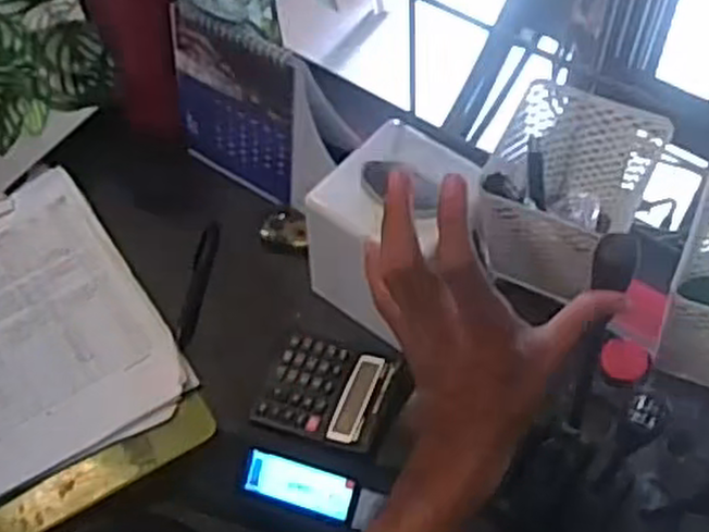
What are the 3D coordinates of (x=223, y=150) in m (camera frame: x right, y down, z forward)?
(-0.134, -0.115, 0.871)

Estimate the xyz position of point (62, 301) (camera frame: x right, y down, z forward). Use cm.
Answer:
(-29.1, 4.0, 82.5)

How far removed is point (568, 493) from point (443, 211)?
28.2 centimetres

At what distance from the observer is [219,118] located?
853 millimetres

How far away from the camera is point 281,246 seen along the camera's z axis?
841 millimetres

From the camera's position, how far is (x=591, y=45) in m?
1.77

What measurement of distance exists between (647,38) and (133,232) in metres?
1.30

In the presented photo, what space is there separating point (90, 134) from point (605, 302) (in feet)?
1.99

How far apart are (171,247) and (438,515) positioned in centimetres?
47.9

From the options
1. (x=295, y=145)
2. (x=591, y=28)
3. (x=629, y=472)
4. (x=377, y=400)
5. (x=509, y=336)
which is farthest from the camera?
(x=591, y=28)

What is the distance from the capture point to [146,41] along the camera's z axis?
2.748ft

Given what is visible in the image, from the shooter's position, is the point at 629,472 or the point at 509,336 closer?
the point at 509,336

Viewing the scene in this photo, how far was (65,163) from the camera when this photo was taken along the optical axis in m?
0.90

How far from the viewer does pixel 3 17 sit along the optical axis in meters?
0.82

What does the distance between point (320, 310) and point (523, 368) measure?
0.33m

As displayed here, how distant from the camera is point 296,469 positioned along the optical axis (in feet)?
2.36

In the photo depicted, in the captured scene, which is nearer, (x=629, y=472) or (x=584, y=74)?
(x=629, y=472)

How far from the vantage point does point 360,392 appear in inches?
28.44

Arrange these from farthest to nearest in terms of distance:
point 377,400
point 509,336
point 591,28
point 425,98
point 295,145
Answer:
point 425,98 → point 591,28 → point 295,145 → point 377,400 → point 509,336

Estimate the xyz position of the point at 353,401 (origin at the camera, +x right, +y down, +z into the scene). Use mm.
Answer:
(0, 124, 720)

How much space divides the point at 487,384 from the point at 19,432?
1.541 feet

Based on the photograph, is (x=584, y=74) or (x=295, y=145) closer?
(x=295, y=145)

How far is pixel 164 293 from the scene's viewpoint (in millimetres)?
823
